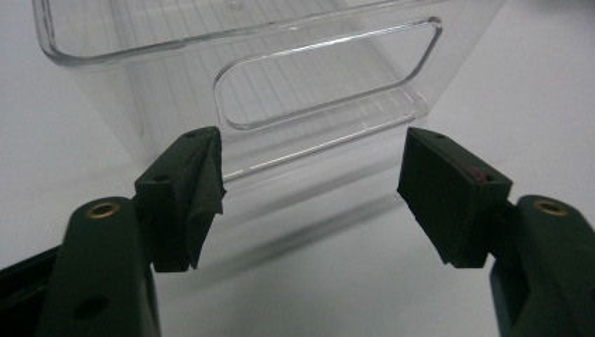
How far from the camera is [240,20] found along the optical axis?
0.206m

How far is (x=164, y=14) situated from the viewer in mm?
203

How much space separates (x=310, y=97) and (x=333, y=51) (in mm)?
45

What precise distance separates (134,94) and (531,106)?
0.725 feet

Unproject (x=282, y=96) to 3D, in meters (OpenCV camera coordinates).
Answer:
(-0.009, -0.042, 0.175)

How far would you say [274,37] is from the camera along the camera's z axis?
0.090 m

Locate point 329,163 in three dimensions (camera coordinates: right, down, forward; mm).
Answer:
(16, -3, 157)

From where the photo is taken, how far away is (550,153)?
173 millimetres

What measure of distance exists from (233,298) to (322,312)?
0.036 m

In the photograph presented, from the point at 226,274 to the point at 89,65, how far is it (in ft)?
0.294

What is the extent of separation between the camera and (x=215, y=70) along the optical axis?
0.289 feet

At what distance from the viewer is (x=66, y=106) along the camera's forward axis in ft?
0.525

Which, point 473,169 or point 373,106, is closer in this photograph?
point 473,169

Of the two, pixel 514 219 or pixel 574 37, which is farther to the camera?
pixel 574 37

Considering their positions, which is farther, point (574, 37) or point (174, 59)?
point (574, 37)

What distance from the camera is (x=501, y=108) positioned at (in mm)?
187

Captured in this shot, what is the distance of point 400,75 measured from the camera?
7.63 inches
